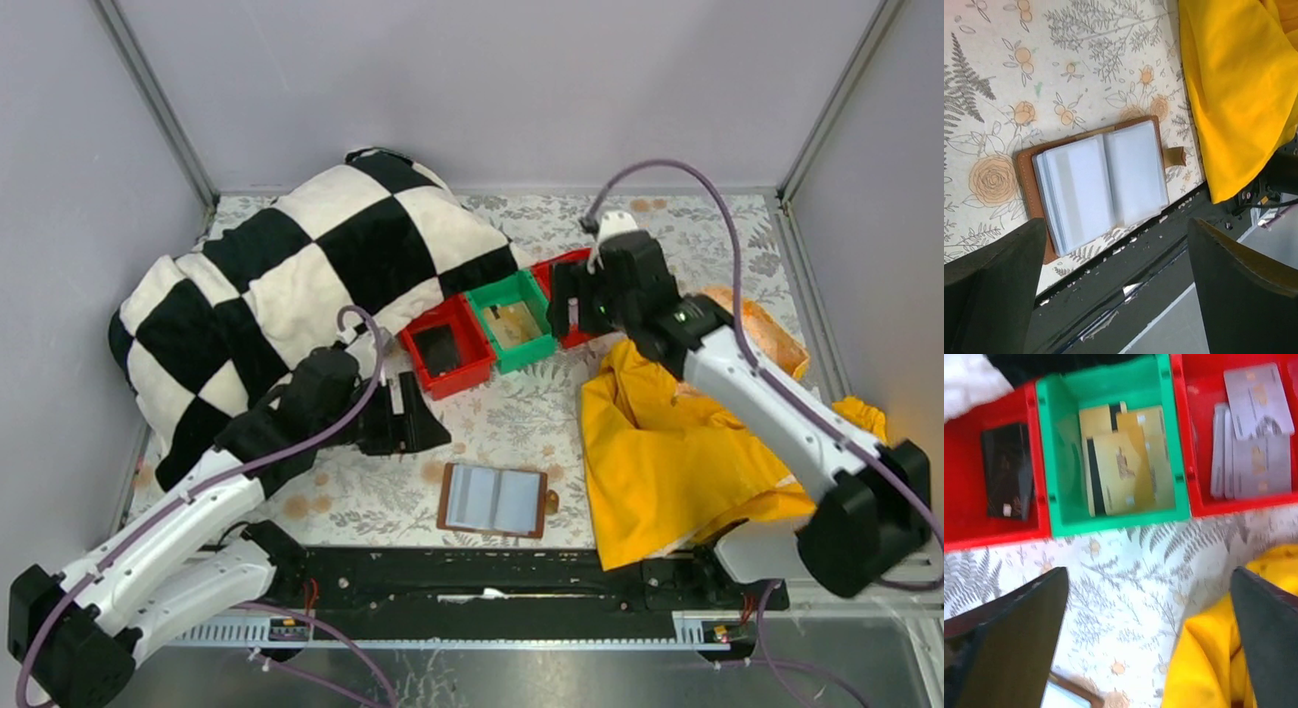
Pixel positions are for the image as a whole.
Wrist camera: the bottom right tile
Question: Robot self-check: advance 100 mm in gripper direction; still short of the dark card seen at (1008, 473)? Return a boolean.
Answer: True

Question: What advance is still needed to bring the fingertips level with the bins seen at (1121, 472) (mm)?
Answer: 189 mm from the fingertips.

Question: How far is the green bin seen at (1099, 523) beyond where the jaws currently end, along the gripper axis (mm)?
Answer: Approx. 99 mm.

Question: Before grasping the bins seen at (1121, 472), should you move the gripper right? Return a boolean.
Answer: False

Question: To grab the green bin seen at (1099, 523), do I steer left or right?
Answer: Going by the photo, left.

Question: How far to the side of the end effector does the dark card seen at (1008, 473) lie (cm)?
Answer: My estimate is 15.9 cm to the left.

